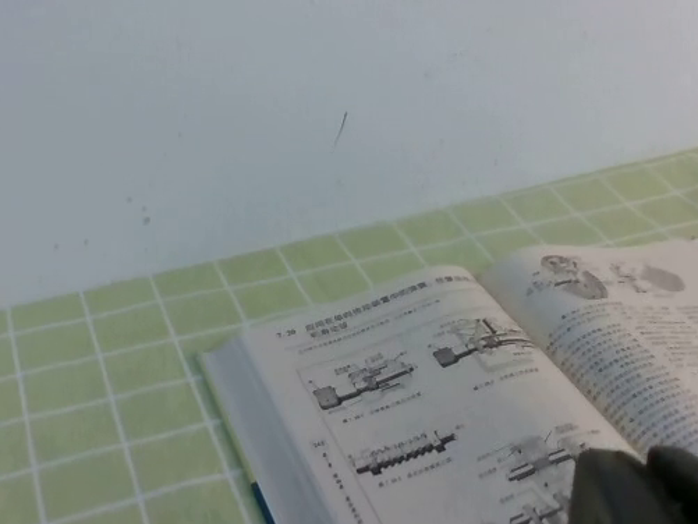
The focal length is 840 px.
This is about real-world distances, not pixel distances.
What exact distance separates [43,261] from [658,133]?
1.781ft

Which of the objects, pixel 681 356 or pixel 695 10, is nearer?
pixel 681 356

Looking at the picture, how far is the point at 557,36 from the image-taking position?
0.658m

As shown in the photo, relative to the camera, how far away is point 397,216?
0.677m

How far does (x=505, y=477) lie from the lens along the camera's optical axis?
0.426m

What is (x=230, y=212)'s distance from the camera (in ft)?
1.955

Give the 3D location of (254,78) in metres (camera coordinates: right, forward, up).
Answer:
(-0.062, 0.550, 0.119)

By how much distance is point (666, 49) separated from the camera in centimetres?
72.3

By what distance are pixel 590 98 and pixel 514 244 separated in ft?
0.507

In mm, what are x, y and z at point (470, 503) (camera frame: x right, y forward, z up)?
(59, 414, -119)

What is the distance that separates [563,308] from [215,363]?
0.732 feet

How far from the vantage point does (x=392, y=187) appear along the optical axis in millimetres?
661

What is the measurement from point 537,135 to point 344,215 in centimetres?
18.0

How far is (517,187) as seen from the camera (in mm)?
726

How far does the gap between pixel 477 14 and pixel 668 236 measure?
229 millimetres

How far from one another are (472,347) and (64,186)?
27.2 centimetres

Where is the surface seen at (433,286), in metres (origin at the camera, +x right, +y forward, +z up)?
(0.056, 0.560, -0.016)

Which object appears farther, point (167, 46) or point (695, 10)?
point (695, 10)

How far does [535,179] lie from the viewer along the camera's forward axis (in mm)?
734

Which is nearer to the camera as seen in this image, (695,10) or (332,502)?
(332,502)

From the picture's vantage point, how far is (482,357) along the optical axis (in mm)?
498
